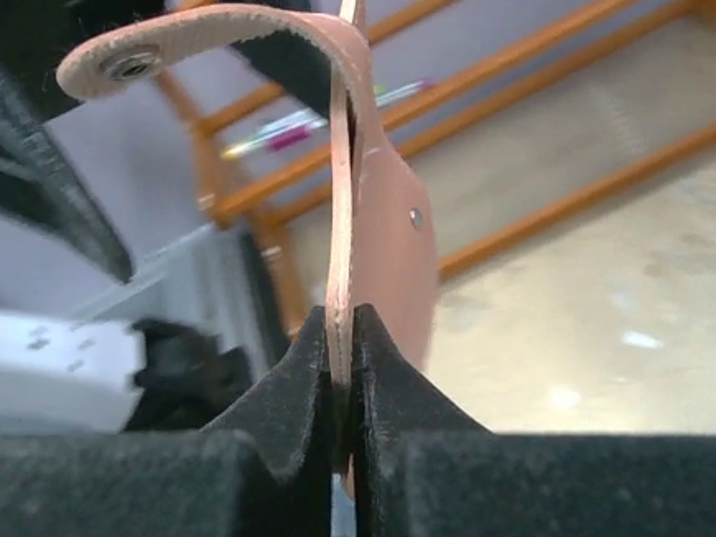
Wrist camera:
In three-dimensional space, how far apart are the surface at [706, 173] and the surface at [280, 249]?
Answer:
~38.2 centimeters
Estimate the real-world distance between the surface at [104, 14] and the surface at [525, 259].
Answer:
~42.2 centimeters
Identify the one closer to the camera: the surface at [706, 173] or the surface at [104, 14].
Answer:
The surface at [104, 14]
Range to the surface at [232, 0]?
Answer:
~22.9 centimeters
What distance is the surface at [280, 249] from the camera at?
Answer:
~63.0 centimeters
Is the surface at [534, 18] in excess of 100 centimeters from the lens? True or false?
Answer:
False
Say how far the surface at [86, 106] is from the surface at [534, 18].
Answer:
~43.7 centimeters
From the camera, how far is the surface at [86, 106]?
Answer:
~62.2 centimeters
